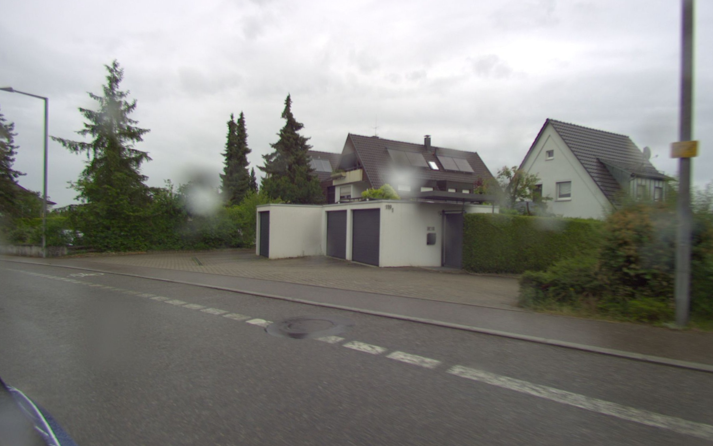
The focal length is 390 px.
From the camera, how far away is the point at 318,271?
1244cm

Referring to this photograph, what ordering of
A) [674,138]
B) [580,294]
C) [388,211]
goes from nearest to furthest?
[674,138] < [580,294] < [388,211]

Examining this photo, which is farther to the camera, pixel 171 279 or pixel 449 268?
pixel 449 268

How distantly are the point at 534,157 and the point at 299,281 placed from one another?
73.6 ft

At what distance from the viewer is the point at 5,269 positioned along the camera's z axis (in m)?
16.3

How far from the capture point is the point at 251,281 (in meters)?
10.2

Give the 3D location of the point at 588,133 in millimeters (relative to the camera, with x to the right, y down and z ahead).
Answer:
(15766, -5898, 26720)

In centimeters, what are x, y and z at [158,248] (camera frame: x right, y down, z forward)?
(-1128, 143, 2251)

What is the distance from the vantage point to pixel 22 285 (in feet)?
35.4

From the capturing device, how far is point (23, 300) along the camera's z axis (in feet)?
27.9

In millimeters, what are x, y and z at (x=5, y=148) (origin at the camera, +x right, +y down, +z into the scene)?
(-31789, -6554, 35714)

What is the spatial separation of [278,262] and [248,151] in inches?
1106

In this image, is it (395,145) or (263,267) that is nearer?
(263,267)

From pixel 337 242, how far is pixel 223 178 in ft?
96.7

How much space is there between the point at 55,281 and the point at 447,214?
1308 cm

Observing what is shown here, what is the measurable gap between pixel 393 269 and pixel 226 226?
44.8ft

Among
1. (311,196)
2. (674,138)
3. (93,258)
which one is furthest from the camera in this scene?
(311,196)

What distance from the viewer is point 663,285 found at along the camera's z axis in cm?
568

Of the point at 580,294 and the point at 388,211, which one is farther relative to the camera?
the point at 388,211

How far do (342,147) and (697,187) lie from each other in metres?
33.0

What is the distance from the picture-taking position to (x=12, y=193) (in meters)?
39.5

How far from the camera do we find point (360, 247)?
53.1ft

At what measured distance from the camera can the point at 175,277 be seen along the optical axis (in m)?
11.5
